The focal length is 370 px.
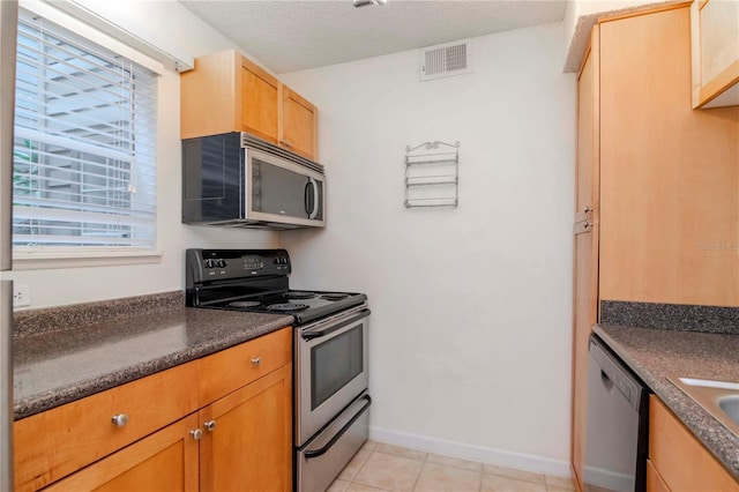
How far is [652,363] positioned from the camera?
102 cm

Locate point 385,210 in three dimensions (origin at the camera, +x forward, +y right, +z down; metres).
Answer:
(2.38, 0.10, -0.23)

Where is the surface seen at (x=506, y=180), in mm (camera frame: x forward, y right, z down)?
(2129, 797, -380)

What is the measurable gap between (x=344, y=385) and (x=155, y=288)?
3.64ft

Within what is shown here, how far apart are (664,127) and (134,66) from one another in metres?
2.29

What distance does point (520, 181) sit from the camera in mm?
2100

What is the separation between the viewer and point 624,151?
1.48m

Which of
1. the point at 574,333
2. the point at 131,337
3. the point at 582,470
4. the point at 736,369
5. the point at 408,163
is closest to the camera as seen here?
the point at 736,369

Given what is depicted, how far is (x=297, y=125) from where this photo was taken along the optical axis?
7.59 feet

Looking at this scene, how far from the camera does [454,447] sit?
220 cm

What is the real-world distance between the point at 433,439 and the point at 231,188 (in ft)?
6.16

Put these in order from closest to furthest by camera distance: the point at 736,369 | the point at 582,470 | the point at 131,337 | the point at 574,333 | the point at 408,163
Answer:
the point at 736,369 < the point at 131,337 < the point at 582,470 < the point at 574,333 < the point at 408,163

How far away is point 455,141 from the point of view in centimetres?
223

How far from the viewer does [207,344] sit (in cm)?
120

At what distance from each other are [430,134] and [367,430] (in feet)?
6.34

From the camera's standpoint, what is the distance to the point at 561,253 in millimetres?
2025

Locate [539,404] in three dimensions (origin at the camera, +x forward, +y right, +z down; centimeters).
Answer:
(206, 96, 90)

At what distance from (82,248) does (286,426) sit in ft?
3.66

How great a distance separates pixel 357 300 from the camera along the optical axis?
222 cm

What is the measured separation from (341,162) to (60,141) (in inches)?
58.4

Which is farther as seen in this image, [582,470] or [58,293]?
[582,470]

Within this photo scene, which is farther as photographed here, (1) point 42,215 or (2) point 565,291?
(2) point 565,291
